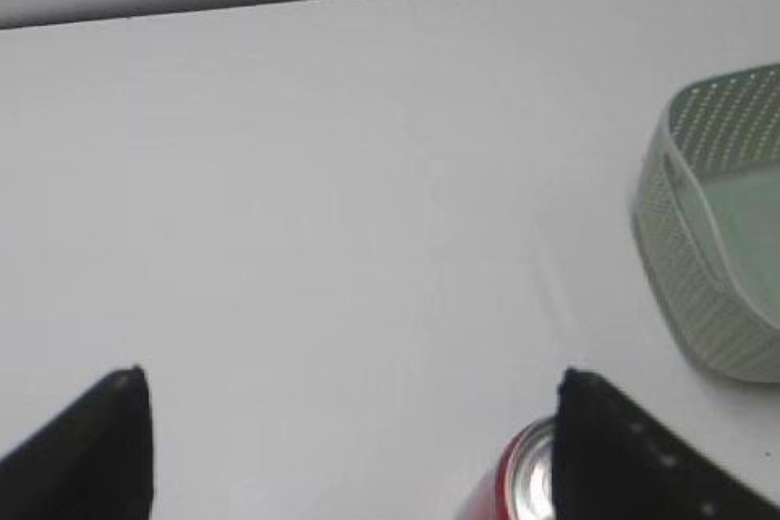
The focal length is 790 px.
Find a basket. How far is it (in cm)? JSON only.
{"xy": [751, 143], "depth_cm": 46.8}
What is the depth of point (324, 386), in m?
0.413
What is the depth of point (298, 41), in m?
0.533
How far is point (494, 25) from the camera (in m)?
0.551
